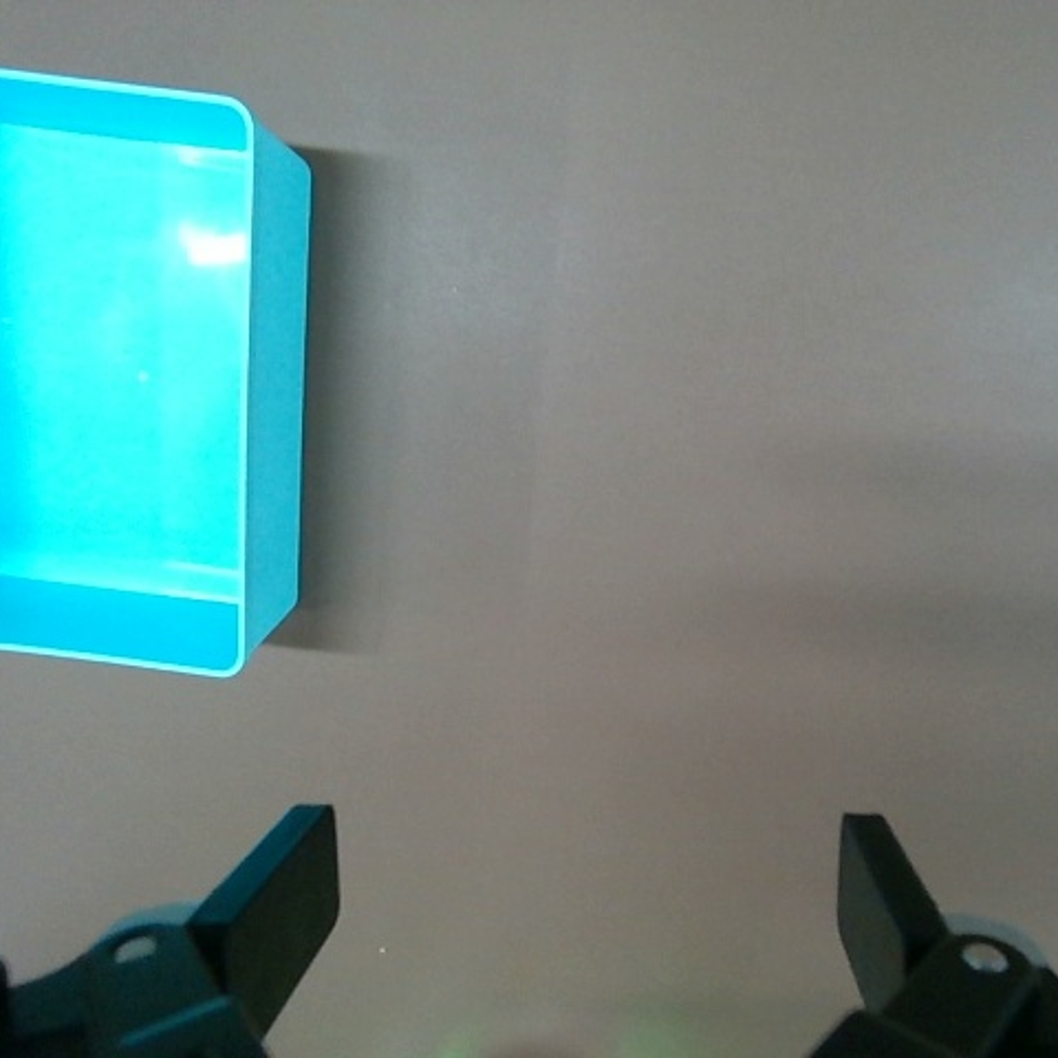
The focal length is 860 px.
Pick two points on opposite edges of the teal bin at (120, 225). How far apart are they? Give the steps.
True size ≈ 32.7 cm
Edge pixels: (105, 661), (122, 83)
Size in pixels = √((122 − 105)² + (661 − 83)²) = 578 px
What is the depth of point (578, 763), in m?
0.63
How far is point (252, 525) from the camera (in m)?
0.51
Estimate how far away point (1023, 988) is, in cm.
10.0
